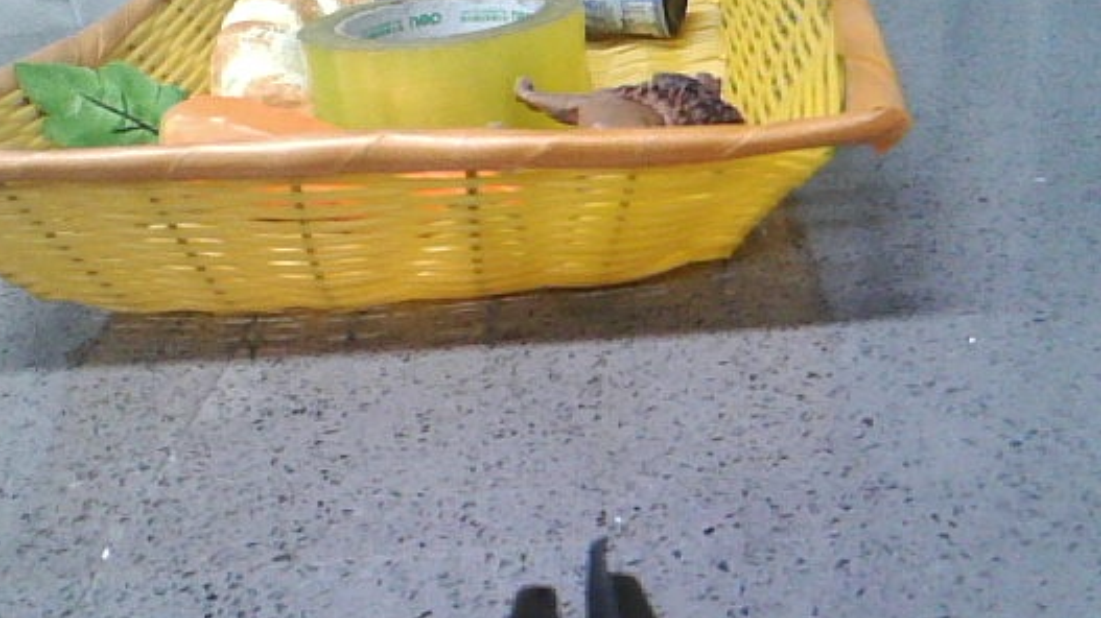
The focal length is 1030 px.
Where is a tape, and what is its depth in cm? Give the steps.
Position in the image: (448, 53)
Endpoints: (308, 61), (586, 54)
Size in pixels = √((586 − 308)² + (61 − 54)²) = 278 px
Physical size ≈ 10.4 cm
Distance = focal length × physical size / size in pixels = 1030 × 10.4 / 278 = 38.5 cm
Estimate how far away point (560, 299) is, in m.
0.320
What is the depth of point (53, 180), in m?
0.276
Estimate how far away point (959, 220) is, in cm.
34.1
